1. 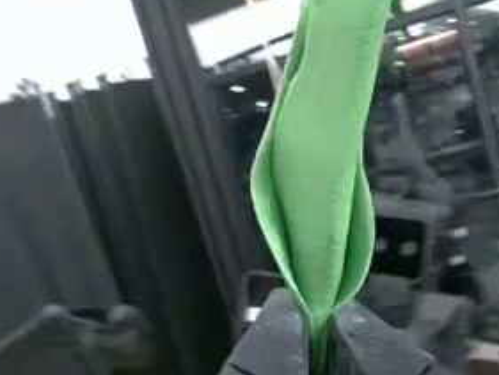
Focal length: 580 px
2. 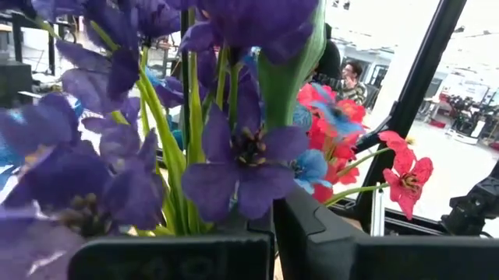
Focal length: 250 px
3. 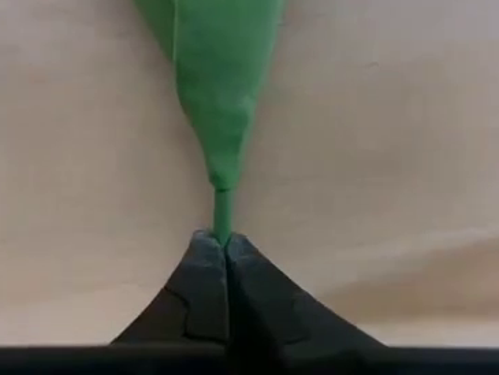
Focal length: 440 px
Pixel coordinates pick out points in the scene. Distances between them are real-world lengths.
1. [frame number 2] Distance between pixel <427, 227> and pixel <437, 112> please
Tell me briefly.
The 3D distance between pixel <427, 227> and pixel <437, 112> comes to 5.46 meters.
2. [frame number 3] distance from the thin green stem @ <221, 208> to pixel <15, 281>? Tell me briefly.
Straight-line distance, the thin green stem @ <221, 208> to pixel <15, 281>: 0.06 meters.
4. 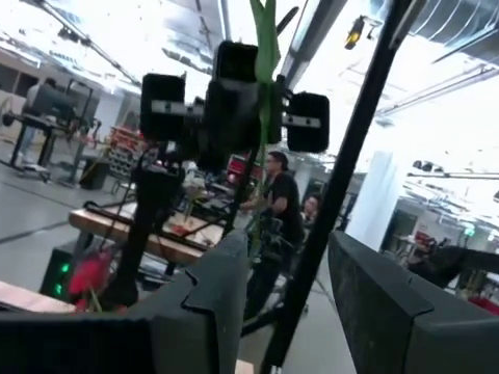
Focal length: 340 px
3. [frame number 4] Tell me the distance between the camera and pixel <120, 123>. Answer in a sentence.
The estimated depth of pixel <120, 123> from the camera is 5.14 meters.
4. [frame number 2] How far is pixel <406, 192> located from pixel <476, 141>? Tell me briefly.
Going straight from pixel <406, 192> to pixel <476, 141> covers 6.23 meters.
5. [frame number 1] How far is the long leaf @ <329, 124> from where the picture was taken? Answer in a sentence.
The distance from the camera to the long leaf @ <329, 124> comes out to 0.09 meters.
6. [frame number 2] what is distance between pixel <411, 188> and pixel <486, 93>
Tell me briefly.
The distance from pixel <411, 188> to pixel <486, 93> is 6.19 meters.
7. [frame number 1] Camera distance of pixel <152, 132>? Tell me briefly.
Measured from the camera, pixel <152, 132> is 2.72 meters away.
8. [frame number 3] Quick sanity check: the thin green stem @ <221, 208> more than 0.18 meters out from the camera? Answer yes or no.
No
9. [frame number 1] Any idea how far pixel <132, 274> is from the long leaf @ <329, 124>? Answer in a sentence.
The real-world distance between pixel <132, 274> and the long leaf @ <329, 124> is approximately 2.62 meters.
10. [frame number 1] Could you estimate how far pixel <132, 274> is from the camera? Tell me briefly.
Looking through the camera, pixel <132, 274> is about 2.62 meters away.
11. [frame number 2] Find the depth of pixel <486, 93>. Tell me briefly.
From the lens, pixel <486, 93> is about 4.57 meters away.
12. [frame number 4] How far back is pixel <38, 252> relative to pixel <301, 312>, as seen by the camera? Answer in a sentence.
The distance from the camera to pixel <38, 252> exceeds that to pixel <301, 312> by 2.32 meters.
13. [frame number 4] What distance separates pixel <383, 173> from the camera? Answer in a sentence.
Seen from the camera, pixel <383, 173> lies at a depth of 4.81 meters.
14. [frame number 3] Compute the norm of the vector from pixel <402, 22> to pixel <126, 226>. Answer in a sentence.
A string stretched from pixel <402, 22> to pixel <126, 226> would measure 0.07 meters.
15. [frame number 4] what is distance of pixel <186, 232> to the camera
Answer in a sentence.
Seen from the camera, pixel <186, 232> lies at a depth of 2.04 meters.
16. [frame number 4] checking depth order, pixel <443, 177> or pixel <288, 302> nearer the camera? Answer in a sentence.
Of pixel <443, 177> and pixel <288, 302>, the shallower in depth is pixel <288, 302>.
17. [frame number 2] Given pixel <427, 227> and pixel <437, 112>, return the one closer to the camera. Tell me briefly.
Depth-wise, of pixel <427, 227> and pixel <437, 112>, the nearer is pixel <427, 227>.
